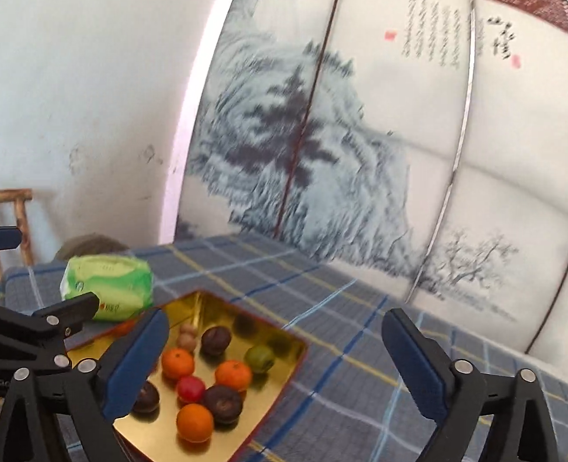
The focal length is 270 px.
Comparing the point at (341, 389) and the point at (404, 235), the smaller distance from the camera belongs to the point at (341, 389).
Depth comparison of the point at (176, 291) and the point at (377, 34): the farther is the point at (377, 34).
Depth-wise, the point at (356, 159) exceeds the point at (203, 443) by 23.4 inches.
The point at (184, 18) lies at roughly 31.7 inches from the camera.
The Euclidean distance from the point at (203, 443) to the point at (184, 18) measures 51.7 inches.
